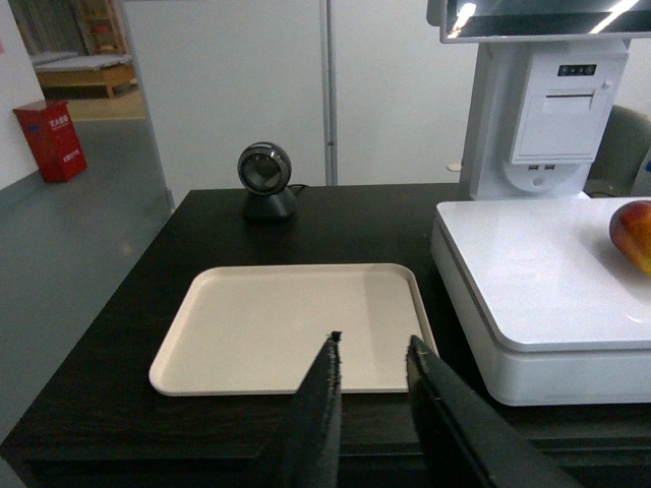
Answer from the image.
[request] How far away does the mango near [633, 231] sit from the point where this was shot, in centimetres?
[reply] 41.1
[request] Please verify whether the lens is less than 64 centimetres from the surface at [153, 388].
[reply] yes
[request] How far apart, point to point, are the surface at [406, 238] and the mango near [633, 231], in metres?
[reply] 0.311
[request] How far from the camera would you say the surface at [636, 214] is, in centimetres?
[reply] 42.0
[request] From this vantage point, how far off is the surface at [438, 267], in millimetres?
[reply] 549
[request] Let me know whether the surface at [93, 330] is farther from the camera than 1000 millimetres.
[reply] no
